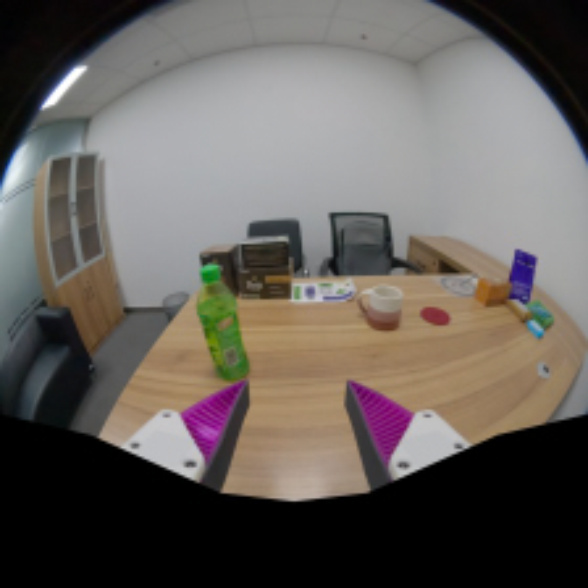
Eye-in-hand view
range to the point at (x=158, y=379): 0.369 m
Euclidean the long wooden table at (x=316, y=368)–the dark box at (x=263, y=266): 0.329 m
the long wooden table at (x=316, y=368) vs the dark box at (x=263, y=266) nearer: The long wooden table
